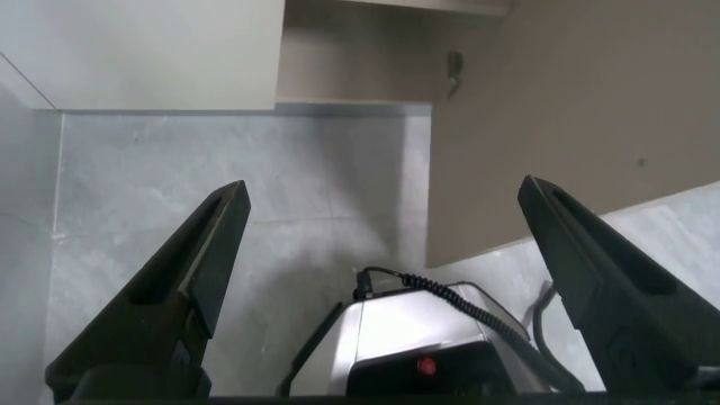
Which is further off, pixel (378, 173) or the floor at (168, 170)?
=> Farther: pixel (378, 173)
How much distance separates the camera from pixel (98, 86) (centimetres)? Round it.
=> Roughly 63 cm from the viewpoint.
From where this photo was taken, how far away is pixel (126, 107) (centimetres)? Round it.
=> Somewhere near 70 cm.
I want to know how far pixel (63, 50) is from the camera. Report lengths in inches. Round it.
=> Roughly 21 in from the viewpoint.
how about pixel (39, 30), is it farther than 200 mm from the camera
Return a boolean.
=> True
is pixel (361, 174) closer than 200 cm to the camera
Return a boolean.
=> True
